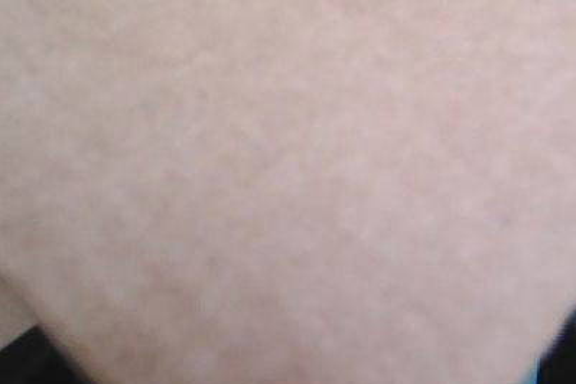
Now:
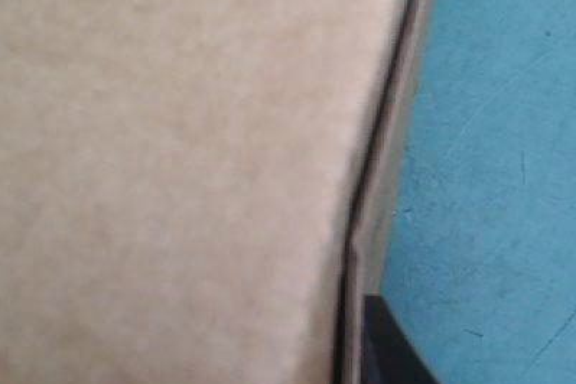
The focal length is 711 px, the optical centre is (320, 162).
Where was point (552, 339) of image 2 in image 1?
out of view
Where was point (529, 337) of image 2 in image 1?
out of view
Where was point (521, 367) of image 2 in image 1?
out of view
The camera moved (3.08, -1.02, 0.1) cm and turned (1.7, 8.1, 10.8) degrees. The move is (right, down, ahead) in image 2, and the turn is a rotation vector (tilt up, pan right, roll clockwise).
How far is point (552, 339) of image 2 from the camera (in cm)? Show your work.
In image 1: out of view, so can't triangulate
Depth by eye ≈ 25.2 cm
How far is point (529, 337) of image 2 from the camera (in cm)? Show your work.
In image 1: out of view, so can't triangulate
Depth by eye ≈ 25.3 cm
